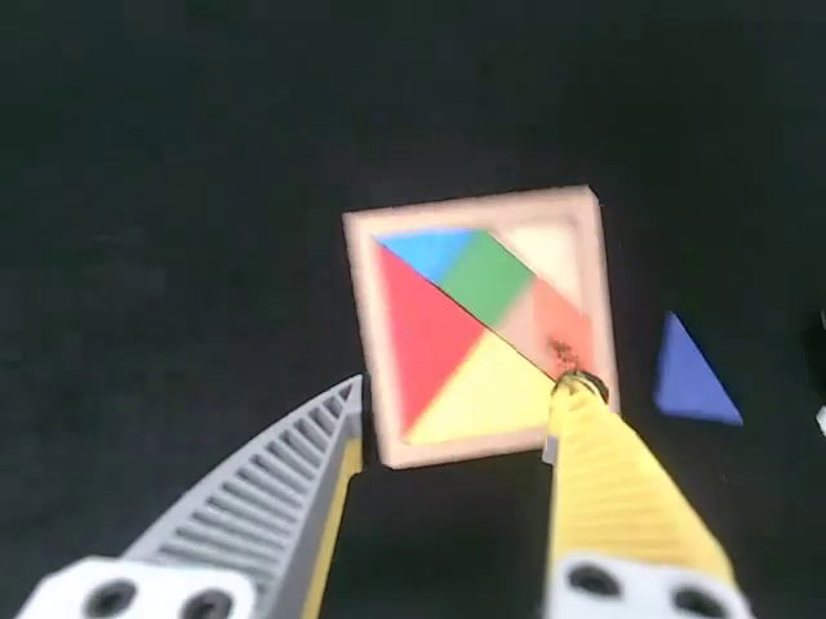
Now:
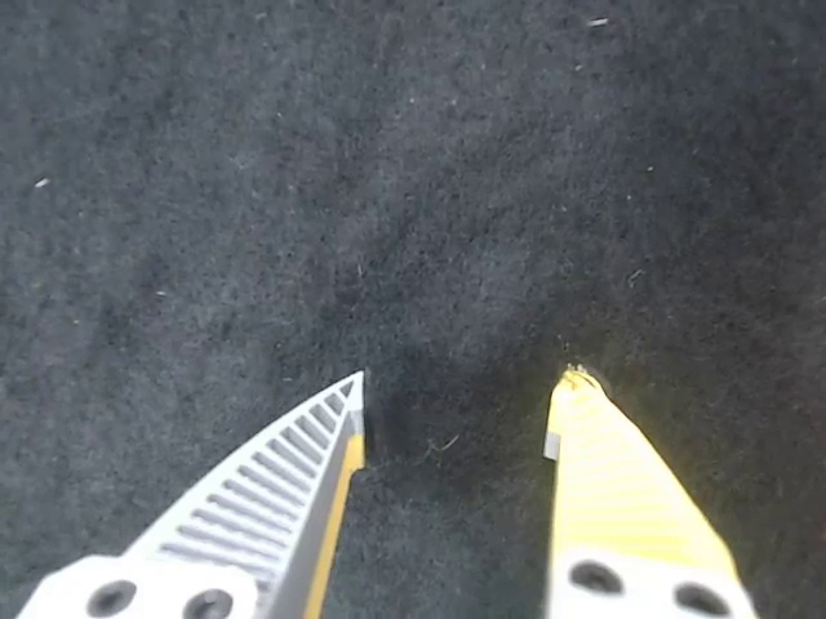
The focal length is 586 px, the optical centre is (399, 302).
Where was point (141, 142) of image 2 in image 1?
out of view
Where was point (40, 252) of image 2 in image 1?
out of view
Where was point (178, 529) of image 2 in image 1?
on the gripper
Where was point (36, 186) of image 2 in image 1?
out of view
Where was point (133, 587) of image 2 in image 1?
on the gripper
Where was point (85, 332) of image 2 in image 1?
out of view
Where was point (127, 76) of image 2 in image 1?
out of view
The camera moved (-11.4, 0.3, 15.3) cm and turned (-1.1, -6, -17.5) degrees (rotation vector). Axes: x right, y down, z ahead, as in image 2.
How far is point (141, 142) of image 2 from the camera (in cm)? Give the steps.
Same point in image 1: out of view, so can't triangulate
Depth by eye ≈ 12.9 cm
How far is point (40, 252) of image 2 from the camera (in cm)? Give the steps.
Same point in image 1: out of view, so can't triangulate
Depth by eye ≈ 13.2 cm
